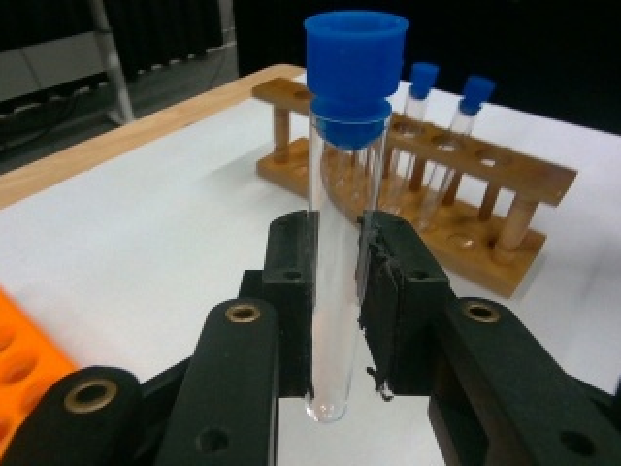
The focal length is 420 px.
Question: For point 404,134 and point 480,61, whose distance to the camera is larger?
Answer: point 480,61

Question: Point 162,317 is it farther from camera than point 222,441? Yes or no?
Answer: yes

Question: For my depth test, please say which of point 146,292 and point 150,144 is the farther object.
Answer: point 150,144

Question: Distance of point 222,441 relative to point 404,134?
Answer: ~276 millimetres

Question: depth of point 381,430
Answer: ~218 millimetres

